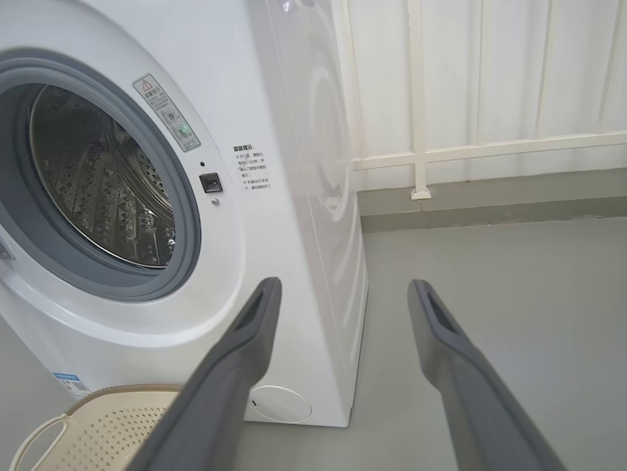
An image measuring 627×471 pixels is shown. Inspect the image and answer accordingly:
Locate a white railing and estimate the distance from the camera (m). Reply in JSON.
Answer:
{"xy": [504, 140], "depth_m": 1.031}

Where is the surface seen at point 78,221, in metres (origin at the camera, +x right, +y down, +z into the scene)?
(-0.406, -0.024, 0.573)

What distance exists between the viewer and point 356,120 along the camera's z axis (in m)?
1.080

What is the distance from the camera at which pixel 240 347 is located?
0.256 ft

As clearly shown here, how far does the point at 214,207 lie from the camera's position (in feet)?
1.277

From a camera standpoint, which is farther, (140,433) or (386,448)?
(140,433)

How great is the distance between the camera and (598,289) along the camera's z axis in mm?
674

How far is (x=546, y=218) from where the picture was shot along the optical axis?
962 mm

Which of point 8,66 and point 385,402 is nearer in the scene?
point 8,66

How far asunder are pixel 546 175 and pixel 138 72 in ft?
4.200

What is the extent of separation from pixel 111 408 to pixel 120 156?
484mm

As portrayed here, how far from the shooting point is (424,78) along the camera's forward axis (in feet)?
3.255

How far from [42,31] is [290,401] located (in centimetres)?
56.3

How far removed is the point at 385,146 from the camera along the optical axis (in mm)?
1110

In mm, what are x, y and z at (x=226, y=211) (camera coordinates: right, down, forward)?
(-101, -28, 386)

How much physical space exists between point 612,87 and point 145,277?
52.36 inches

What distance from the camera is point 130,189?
0.685 m

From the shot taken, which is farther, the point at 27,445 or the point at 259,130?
the point at 27,445
